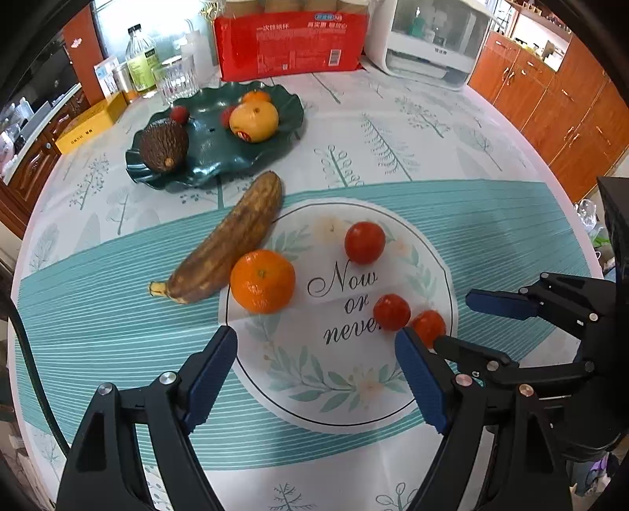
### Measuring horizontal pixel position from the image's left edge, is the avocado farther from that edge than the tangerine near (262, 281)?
no

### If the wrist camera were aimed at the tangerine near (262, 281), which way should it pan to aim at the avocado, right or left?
left

